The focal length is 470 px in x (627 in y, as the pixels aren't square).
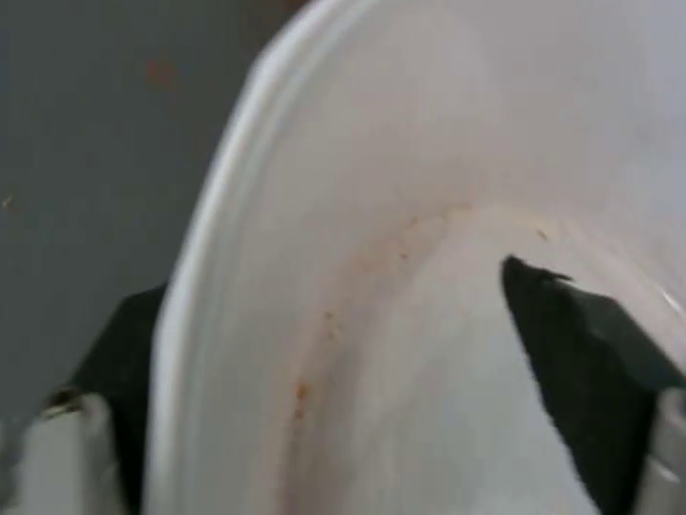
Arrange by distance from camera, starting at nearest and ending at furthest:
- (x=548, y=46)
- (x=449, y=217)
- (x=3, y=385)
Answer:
(x=3, y=385), (x=548, y=46), (x=449, y=217)

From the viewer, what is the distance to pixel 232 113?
20.1 cm

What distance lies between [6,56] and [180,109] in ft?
0.228

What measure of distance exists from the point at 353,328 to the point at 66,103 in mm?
133

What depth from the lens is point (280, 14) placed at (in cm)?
22.9

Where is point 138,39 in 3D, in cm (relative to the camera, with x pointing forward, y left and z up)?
(20.3, 9.0, 7.2)

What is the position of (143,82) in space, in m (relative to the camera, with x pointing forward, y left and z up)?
(0.196, 0.085, 0.056)

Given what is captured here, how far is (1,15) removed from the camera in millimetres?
190

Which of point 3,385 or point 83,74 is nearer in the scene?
point 3,385

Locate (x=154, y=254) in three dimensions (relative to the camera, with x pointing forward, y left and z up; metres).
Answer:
(0.170, 0.070, 0.001)

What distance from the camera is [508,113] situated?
0.179 metres

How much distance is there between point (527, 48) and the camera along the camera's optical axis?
0.166 meters

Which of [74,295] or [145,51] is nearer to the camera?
[74,295]

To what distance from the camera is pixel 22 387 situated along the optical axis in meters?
0.143

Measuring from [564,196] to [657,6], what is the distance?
6.1cm

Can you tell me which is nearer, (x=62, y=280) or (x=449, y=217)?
(x=62, y=280)

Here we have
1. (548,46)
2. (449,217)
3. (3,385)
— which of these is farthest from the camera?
(449,217)

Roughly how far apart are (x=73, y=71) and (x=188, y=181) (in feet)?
0.200

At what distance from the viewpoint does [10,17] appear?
191mm

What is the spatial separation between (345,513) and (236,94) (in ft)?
0.453

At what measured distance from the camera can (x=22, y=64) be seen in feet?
0.605

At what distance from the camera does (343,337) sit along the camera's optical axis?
17.6 cm

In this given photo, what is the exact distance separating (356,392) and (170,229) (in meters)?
0.084
